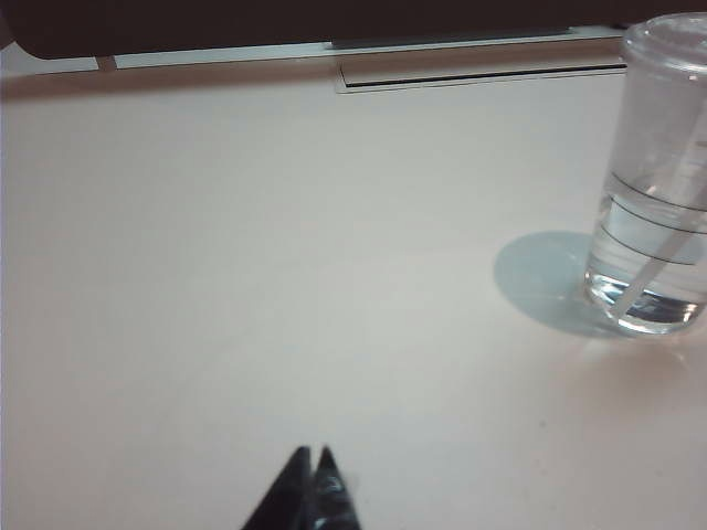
(1) Give the horizontal offset in the image from the fingertips to the straw located at <663, 260>. [centimeters]
Solution: Right: 16 centimetres
(2) By how much, and which way, is the large coffee cup located at <657, 211> off to the side of the gripper, in centimeters?
Solution: Right: 15 centimetres
(3) Robot self-check: advance 10 centimetres in gripper direction; still short of the large coffee cup located at <657, 211>?
Solution: Yep
(4) In the direction the gripper is pointing, how far off is the straw located at <663, 260>, in centimeters?
Solution: About 16 centimetres
